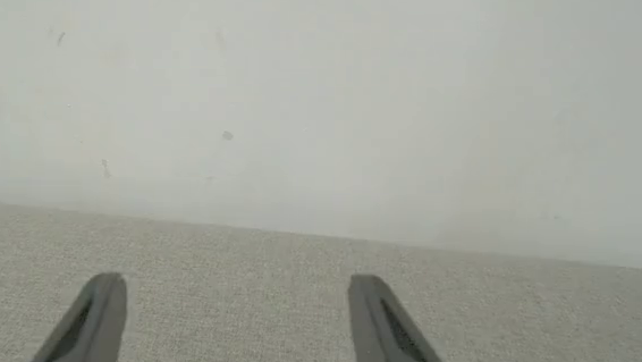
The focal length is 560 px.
Q1. Could you figure out which of the spot at pixel (269, 119) and the spot at pixel (330, 318) is farther away?
A1. the spot at pixel (269, 119)

Q2. Which one is more distant from the lens: the spot at pixel (361, 218) or the spot at pixel (216, 25)?
A2. the spot at pixel (361, 218)

Q3. Which one is more in the foreground, the spot at pixel (140, 237) or the spot at pixel (78, 146)?
A3. the spot at pixel (140, 237)

Q4. What's the distance to the spot at pixel (210, 243) from the camera position in cm?
A4. about 43 cm

